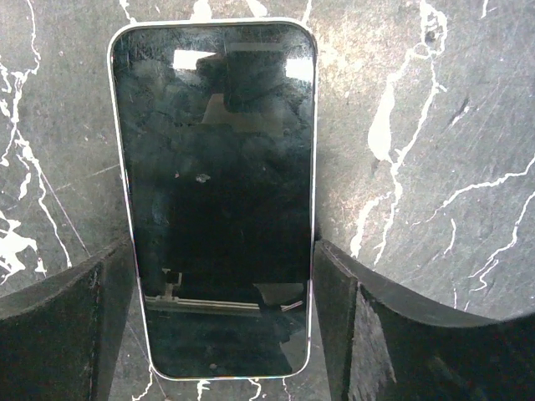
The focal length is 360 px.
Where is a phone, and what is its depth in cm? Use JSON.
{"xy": [214, 79], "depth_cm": 12.5}
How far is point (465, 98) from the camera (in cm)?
13.1
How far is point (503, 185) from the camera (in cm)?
14.2
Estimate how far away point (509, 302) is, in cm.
16.0
